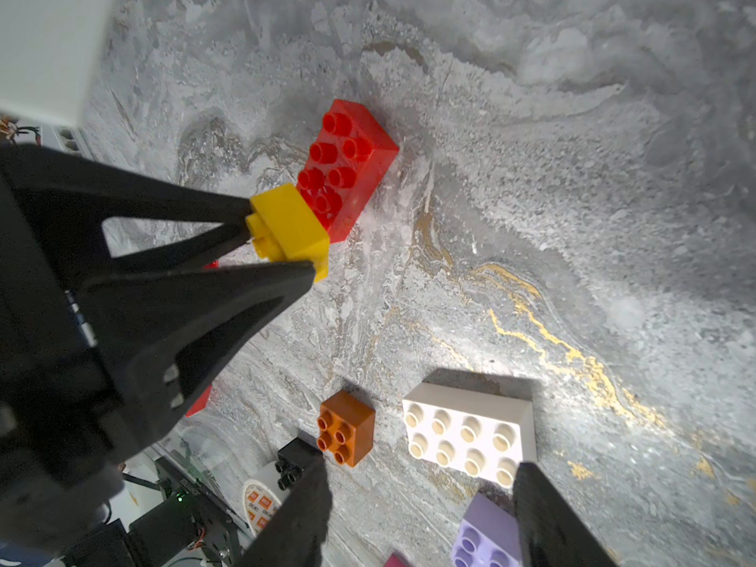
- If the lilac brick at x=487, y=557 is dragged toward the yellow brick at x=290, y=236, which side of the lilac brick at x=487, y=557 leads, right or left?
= left
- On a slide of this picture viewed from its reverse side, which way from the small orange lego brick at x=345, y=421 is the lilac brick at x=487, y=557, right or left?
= left
